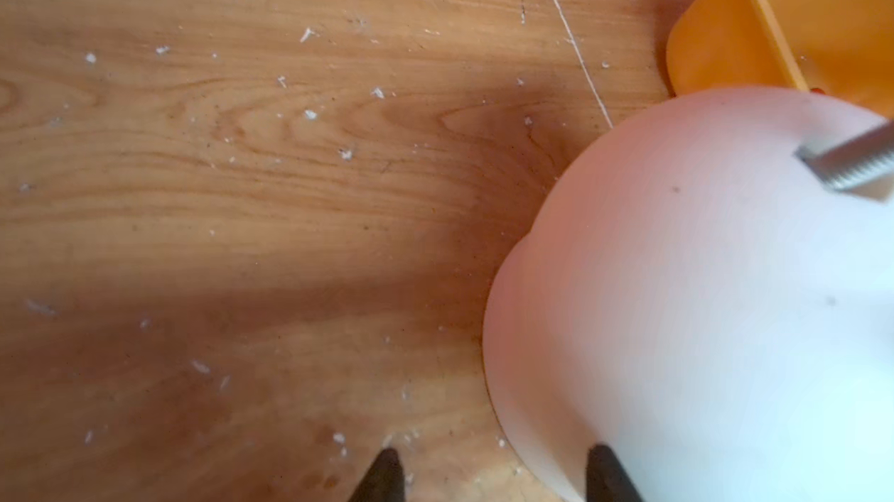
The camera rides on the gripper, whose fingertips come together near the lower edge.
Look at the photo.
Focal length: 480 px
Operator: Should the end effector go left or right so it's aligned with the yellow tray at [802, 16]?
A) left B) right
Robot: B)
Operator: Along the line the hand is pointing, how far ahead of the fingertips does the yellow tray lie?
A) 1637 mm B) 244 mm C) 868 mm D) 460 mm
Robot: B)
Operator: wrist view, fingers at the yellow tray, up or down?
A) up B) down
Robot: A)
